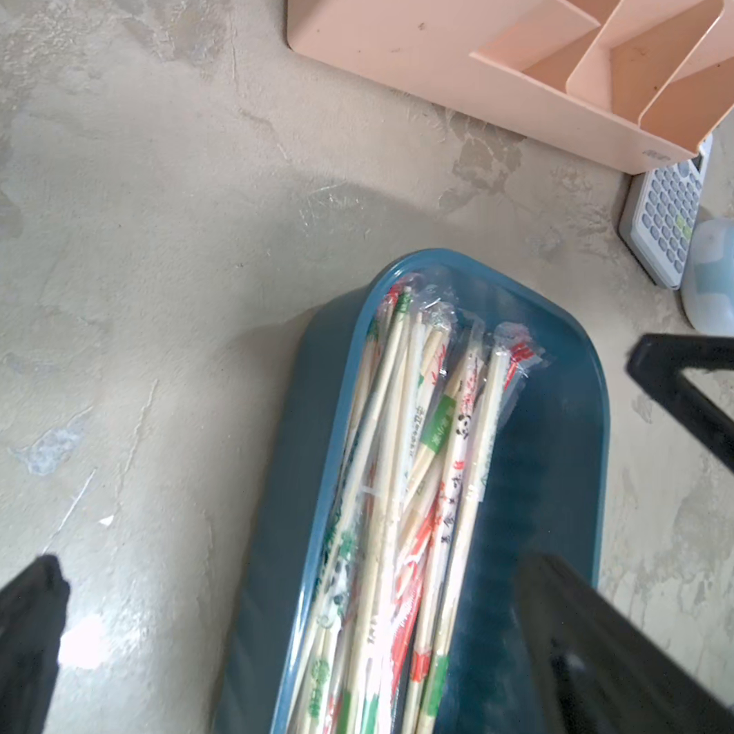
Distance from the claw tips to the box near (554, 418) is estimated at 0.202 m.
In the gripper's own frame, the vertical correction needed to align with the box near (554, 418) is 0.067 m down.
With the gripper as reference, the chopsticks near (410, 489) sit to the right.
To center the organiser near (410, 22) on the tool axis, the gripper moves 0.047 m right and 0.105 m up.
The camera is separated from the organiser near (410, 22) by 0.206 m.
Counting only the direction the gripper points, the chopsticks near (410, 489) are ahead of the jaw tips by 0.109 m.
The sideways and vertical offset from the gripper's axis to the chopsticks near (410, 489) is 0.053 m right and 0.088 m down.
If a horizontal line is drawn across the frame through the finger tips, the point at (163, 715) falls below it.
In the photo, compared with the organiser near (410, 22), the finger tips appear lower.
